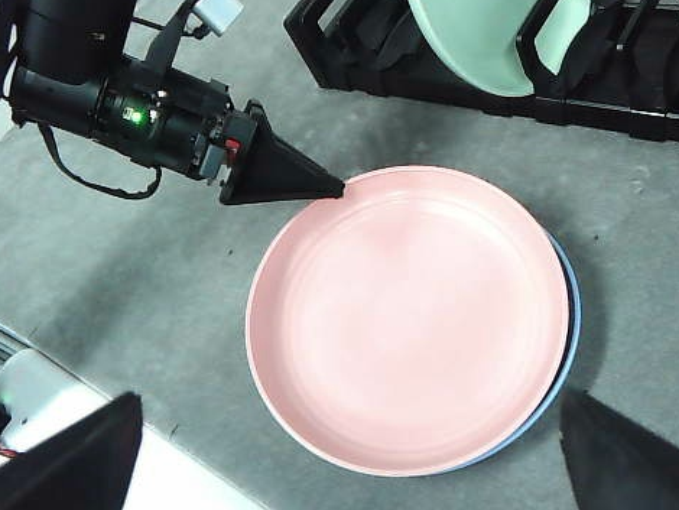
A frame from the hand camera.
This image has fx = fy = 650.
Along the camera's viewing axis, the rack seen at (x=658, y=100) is 0.434 metres out.
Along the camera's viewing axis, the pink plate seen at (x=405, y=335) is 0.436 metres out.
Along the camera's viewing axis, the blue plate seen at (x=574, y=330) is 0.381 metres out.
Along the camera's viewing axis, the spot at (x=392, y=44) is 0.597 metres out.
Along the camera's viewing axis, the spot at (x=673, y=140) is 0.443 metres out.
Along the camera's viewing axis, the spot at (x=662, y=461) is 0.091 metres out.
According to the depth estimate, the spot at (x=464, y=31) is 0.463 metres from the camera.
